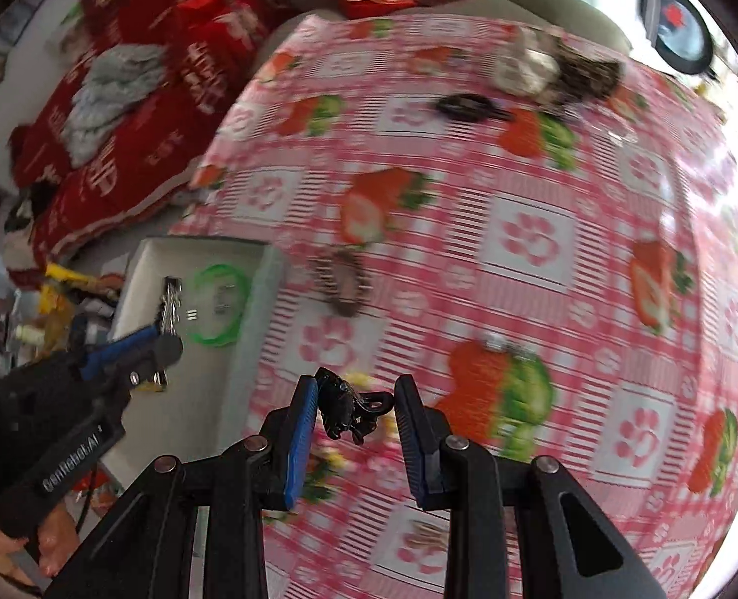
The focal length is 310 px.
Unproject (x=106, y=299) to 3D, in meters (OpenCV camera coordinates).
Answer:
(-0.659, -0.004, 0.569)

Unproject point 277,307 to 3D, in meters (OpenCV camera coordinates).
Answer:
(-0.076, 0.007, 0.251)

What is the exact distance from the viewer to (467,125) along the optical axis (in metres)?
0.26

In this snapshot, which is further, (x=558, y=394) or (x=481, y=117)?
(x=481, y=117)

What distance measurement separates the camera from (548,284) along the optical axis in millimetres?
197

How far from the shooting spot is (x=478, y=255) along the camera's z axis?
0.714ft

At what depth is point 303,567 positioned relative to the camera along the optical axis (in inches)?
7.05

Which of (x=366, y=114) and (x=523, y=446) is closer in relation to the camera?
(x=523, y=446)

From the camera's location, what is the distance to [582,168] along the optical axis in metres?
0.21

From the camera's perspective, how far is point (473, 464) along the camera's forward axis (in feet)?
0.21

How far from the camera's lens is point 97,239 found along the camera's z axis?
138.5 cm

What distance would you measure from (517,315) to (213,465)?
7.83 inches

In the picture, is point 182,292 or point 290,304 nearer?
point 290,304

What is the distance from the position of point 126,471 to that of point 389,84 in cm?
56.0

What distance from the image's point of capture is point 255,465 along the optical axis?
0.06m

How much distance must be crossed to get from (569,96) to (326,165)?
0.928ft

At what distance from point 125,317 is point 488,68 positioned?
0.53m

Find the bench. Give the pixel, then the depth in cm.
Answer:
(537,242), 20.7 cm
